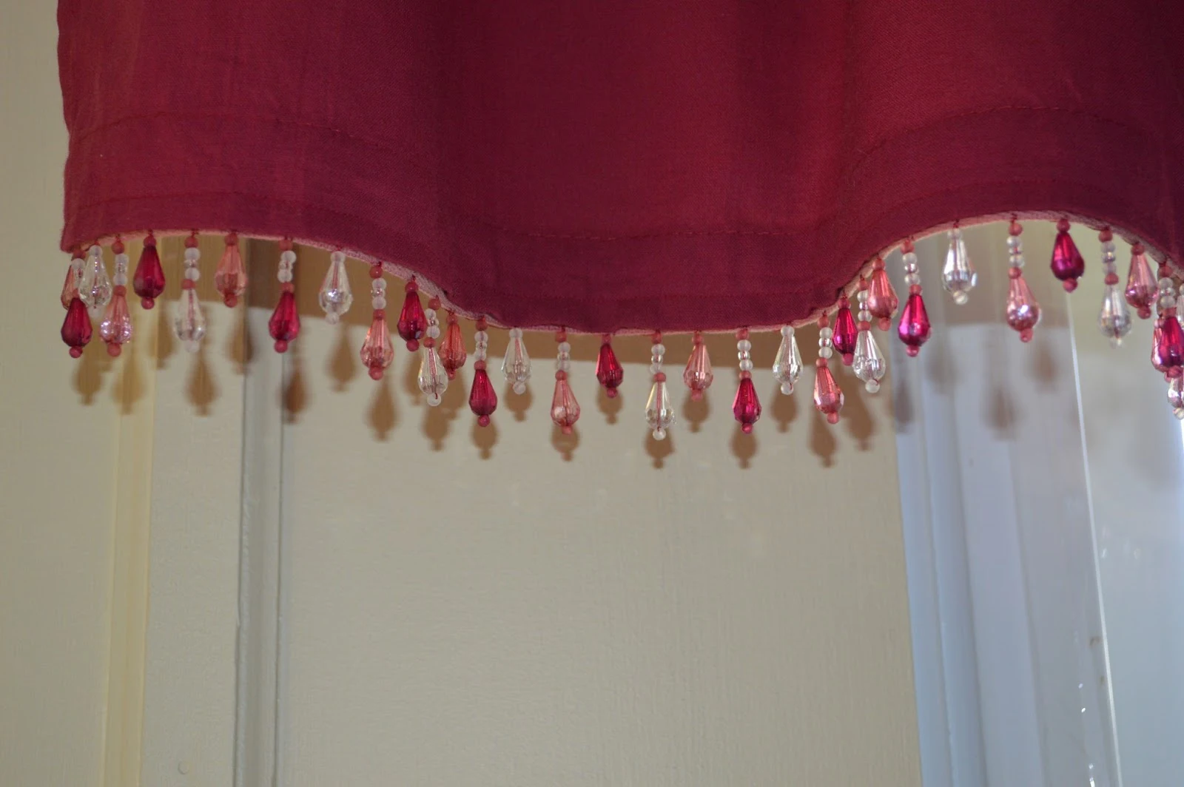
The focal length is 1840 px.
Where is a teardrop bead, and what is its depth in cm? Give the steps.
Pixel: (335, 290)
Opposite edges: (333, 325), (337, 251)
Apparent size = sqrt((337 - 333)**2 + (325 - 251)**2) = 74 px
Actual size ~ 2.7 cm
Distance from the camera = focal length * actual size / apparent size = 1840 * 2.7 / 74 = 67.1 cm
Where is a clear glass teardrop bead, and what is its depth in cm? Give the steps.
Pixel: (95, 282)
Opposite edges: (95, 245), (96, 317)
Apparent size = sqrt((96 - 95)**2 + (317 - 245)**2) = 72 px
Actual size ~ 2.7 cm
Distance from the camera = focal length * actual size / apparent size = 1840 * 2.7 / 72 = 69.0 cm
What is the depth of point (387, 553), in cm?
86.1
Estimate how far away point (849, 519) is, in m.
0.934
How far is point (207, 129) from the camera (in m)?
0.656
